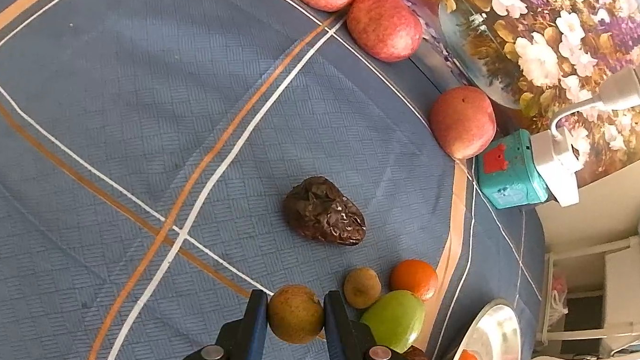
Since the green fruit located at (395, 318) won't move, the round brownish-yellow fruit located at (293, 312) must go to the right in the image to meet it.
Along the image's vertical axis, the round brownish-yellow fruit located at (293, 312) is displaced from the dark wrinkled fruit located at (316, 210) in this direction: down.
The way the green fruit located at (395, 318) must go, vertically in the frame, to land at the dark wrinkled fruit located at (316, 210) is up.
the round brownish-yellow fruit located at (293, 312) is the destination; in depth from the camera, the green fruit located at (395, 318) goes closer
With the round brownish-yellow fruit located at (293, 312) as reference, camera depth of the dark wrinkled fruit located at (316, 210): farther.
